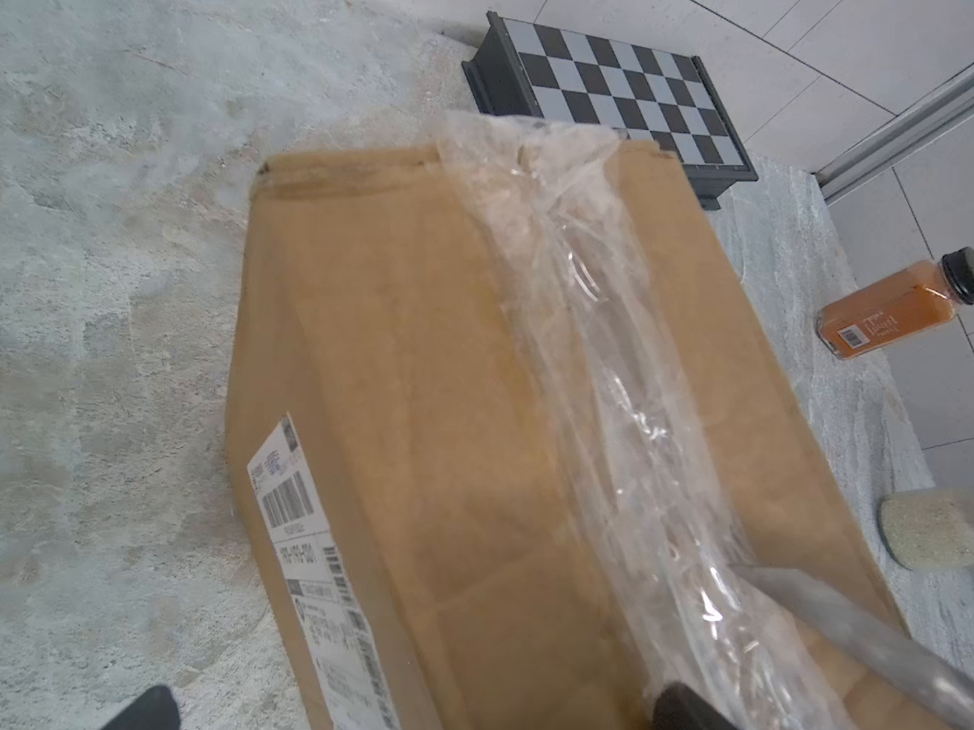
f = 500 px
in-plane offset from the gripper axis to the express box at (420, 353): Right: 0.002 m; up: 0.056 m
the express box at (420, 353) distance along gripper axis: 0.031 m
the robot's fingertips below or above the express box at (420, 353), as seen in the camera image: Below
